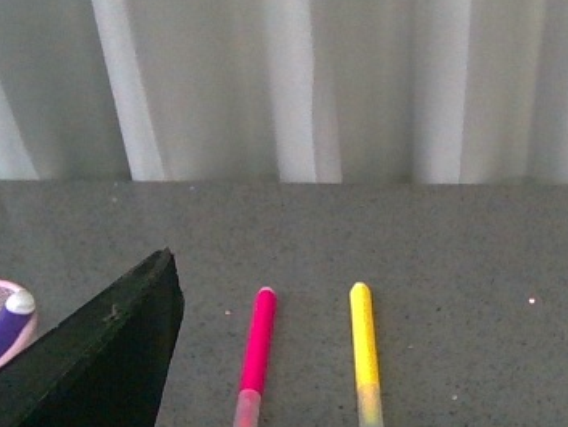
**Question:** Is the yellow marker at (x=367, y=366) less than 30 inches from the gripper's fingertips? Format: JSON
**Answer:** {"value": true}

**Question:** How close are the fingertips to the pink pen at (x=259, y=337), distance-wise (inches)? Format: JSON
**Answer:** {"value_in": 15.7}

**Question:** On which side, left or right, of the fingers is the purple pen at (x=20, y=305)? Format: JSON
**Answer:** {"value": "left"}

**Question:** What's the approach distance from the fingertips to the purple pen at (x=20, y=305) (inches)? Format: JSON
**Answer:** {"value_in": 7.2}

